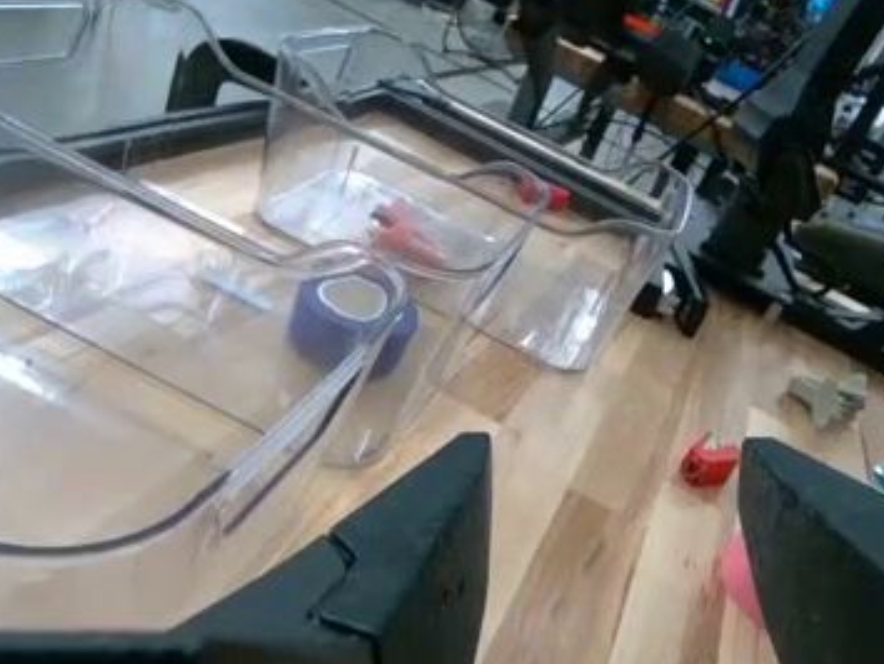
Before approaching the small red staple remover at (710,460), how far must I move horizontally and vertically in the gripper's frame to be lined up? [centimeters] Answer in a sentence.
To line the gripper up with the small red staple remover at (710,460) in its own frame, it should move 7.9 centimeters right and 15.7 centimeters down.

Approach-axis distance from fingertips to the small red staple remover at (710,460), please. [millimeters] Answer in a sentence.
Projected onto the approach axis, the distance from the fingertips to the small red staple remover at (710,460) comes to 305 millimeters.

